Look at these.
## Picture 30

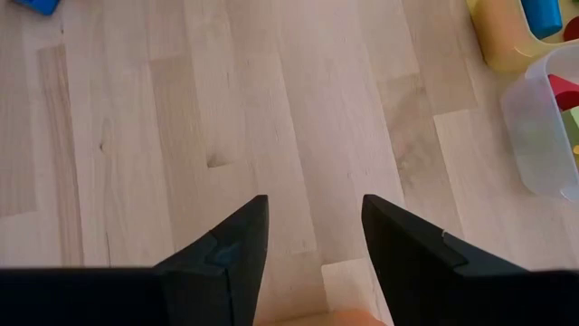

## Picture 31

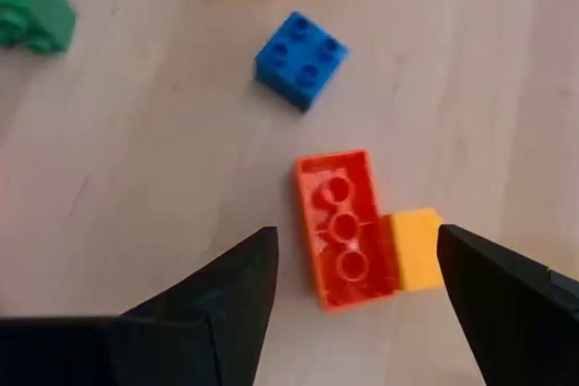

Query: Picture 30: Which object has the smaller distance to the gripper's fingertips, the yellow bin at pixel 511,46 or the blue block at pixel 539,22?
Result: the yellow bin
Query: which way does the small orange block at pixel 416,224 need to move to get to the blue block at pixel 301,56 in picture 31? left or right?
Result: left
